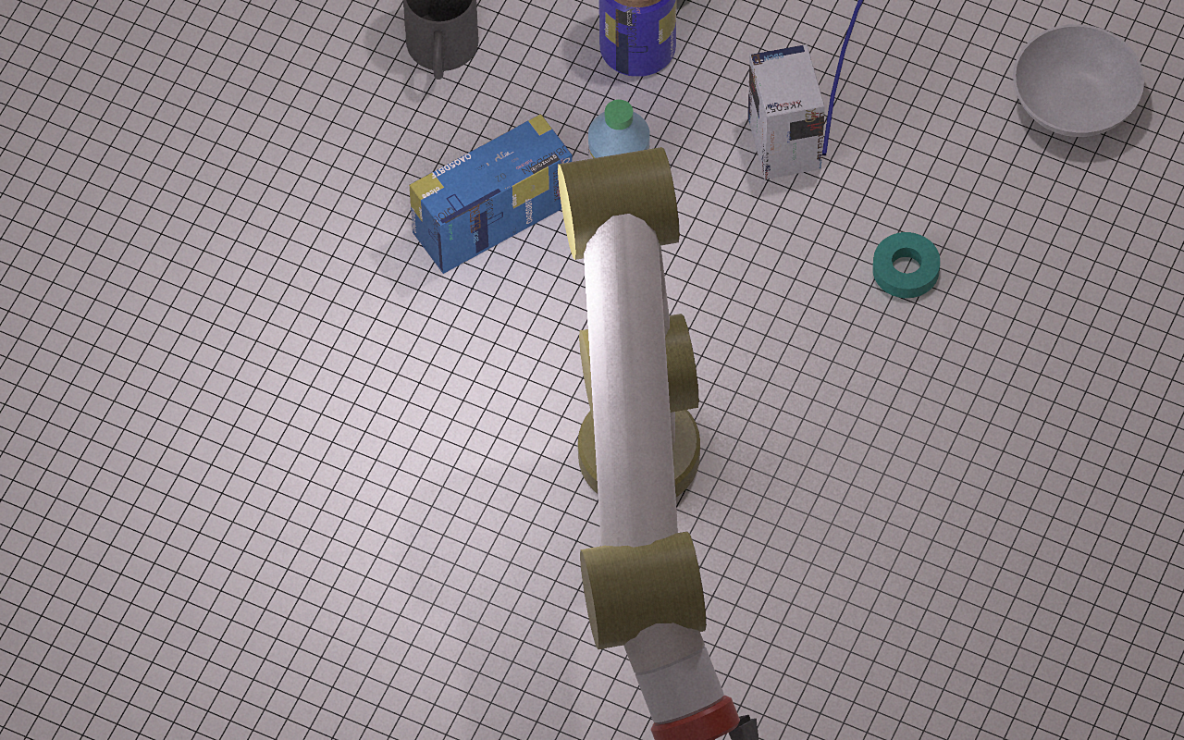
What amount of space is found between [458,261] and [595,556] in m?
0.633

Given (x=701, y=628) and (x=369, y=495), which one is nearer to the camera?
(x=701, y=628)

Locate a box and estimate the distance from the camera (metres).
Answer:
[785,111], 5.082 metres

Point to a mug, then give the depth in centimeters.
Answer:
(441, 33), 519.3 centimeters

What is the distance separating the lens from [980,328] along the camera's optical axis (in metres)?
5.087

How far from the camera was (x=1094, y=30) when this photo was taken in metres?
5.225

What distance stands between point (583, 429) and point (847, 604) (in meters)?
0.331

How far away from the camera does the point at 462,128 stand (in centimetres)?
522.3

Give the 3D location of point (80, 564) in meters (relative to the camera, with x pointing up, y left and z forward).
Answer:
(-0.200, 0.526, 4.953)

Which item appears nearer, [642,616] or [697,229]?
[642,616]

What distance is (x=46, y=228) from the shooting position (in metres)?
5.162

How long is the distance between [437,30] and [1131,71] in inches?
29.60

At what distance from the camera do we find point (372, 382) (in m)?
5.061

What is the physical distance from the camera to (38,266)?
5.137 m

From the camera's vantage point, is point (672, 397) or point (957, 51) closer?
point (672, 397)

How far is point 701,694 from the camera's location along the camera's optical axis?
4586 mm

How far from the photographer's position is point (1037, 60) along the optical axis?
17.166ft

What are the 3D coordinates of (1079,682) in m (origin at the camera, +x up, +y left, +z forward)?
(-0.316, -0.494, 4.873)

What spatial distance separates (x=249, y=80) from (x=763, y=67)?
1.886 feet
